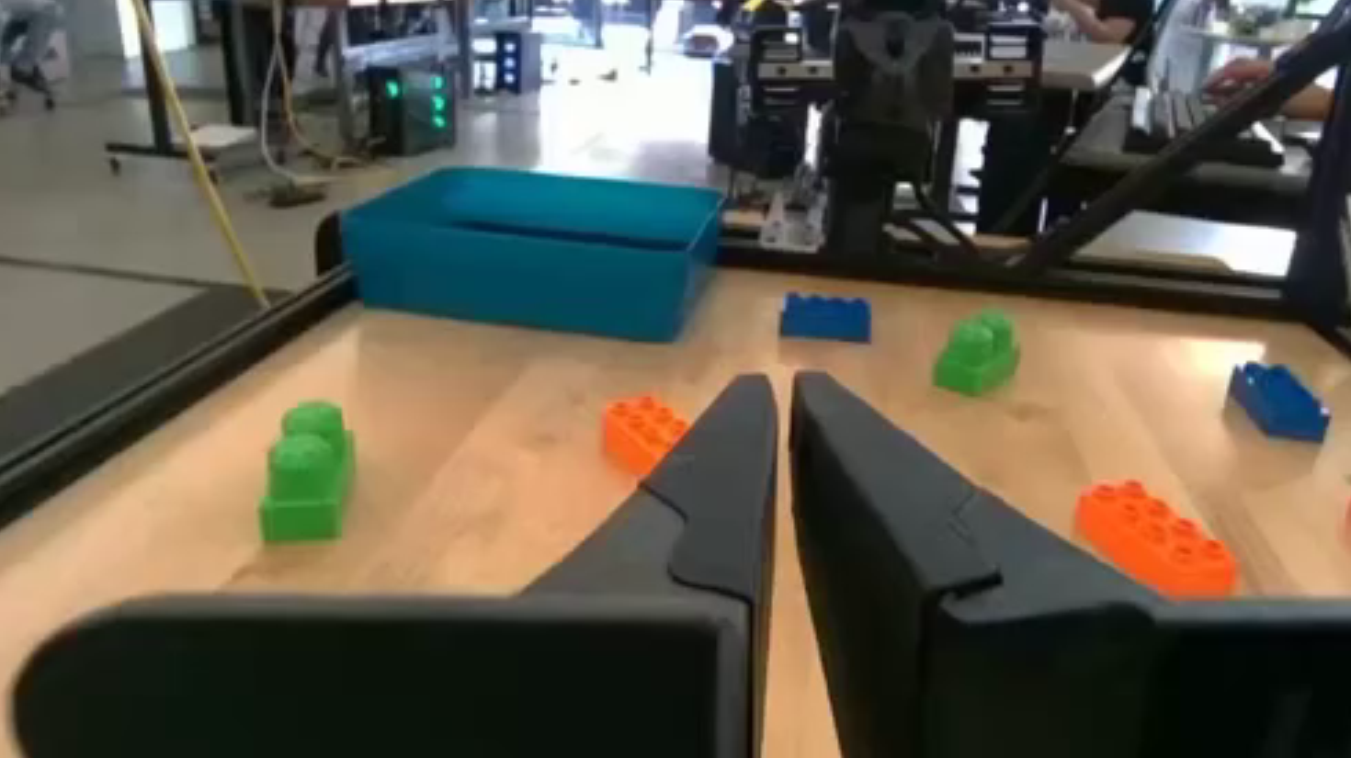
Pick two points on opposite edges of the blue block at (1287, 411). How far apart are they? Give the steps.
Actual size ≈ 5.9 cm
Edge pixels: (1243, 368), (1318, 442)
Size in pixels = √((1318 - 1243)² + (442 - 368)²) = 105 px
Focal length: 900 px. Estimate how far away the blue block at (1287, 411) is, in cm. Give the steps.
Distance from the camera = focal length · actual size / size in pixels = 900 · 5.9 / 105 = 50.6 cm
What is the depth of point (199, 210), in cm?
369.9
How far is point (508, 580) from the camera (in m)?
0.37
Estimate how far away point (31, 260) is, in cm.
307.9
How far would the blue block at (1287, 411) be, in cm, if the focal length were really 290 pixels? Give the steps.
Distance from the camera = focal length · actual size / size in pixels = 290 · 5.9 / 105 = 16.3 cm
